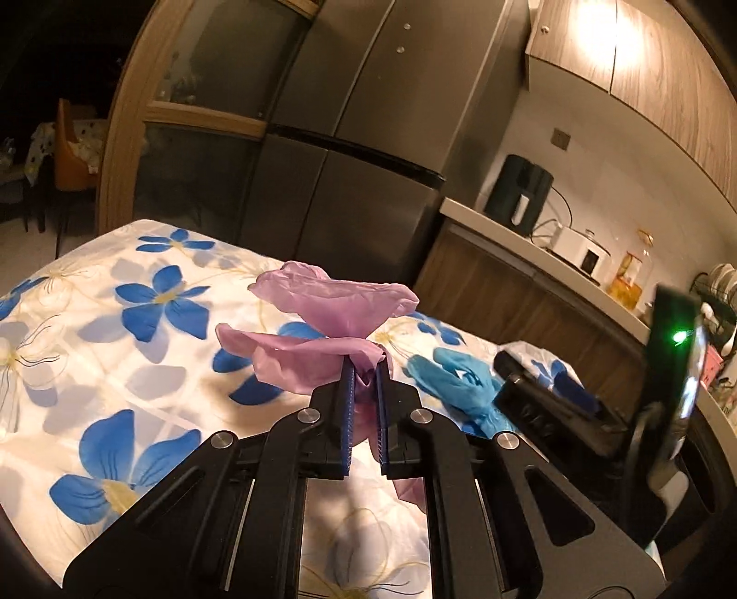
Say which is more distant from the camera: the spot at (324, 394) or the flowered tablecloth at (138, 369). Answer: The farther one is the flowered tablecloth at (138, 369).
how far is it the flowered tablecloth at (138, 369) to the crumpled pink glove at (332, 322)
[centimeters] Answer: Best guess: 13.3 centimetres.
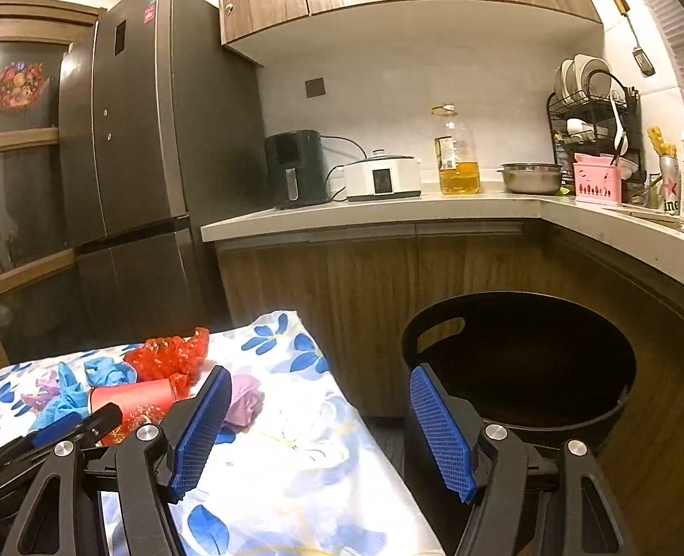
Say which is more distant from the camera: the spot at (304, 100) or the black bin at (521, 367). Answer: The farther one is the spot at (304, 100).
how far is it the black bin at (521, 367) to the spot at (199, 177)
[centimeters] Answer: Best guess: 98.4 centimetres.
